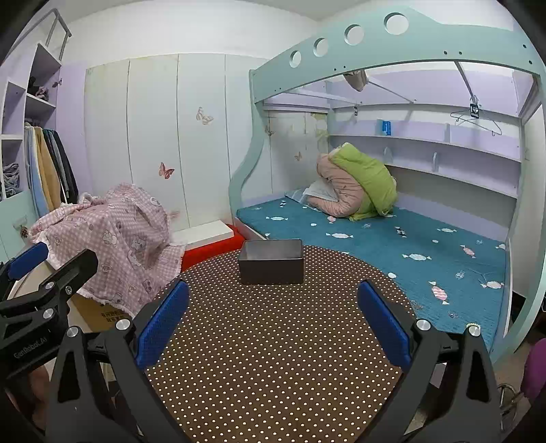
Seen from the camera, the spot at pixel (x=242, y=321) lies at a depth of 14.5 in.
The photo places the spot at pixel (x=233, y=198) at a depth of 69.8 in.
The Euclidean distance from the spot at pixel (x=242, y=321) to the spot at pixel (x=130, y=138) measures 59.9 in.
The distance between the lens and the spot at pixel (x=400, y=246) is 41.8 in.
Depth-wise, of the spot at pixel (x=326, y=150) and the spot at pixel (x=226, y=302), the nearer is the spot at pixel (x=226, y=302).
The distance between the lens and the spot at pixel (x=130, y=138) is 47.2 in.
Seen from the camera, the spot at pixel (x=370, y=197) lies at a depth of 54.8 in.
The Euclidean distance from the spot at pixel (x=233, y=198) to the spot at pixel (x=400, y=246) measures 52.5 in.
